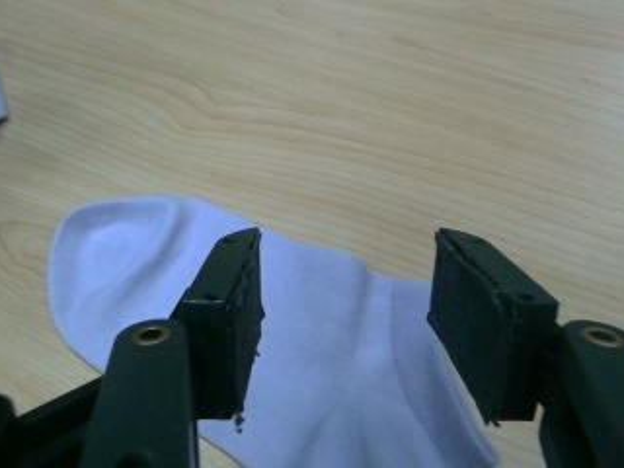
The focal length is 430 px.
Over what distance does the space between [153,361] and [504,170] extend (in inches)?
7.56

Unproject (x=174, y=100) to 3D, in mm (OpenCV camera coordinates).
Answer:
(-81, -78, 248)

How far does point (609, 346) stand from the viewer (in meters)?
0.06

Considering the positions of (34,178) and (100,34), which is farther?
(100,34)

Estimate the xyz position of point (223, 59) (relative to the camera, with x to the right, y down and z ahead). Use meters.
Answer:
(-0.057, -0.112, 0.271)

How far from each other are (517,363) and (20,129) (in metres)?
0.27

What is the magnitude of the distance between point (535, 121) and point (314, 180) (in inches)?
4.89

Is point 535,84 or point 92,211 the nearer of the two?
point 92,211

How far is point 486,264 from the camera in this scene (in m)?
0.08

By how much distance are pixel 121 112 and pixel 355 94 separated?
0.445ft

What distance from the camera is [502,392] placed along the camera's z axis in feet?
0.24

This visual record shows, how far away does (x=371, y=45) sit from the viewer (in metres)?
0.27

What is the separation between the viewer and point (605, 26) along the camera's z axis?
0.914 ft

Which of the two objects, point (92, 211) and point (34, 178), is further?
point (34, 178)

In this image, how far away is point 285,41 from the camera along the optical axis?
28.1 centimetres

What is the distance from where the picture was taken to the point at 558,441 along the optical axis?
6.5 cm

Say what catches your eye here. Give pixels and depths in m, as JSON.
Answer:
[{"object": "flat sock", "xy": [328, 330], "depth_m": 0.161}]

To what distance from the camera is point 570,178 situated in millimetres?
201
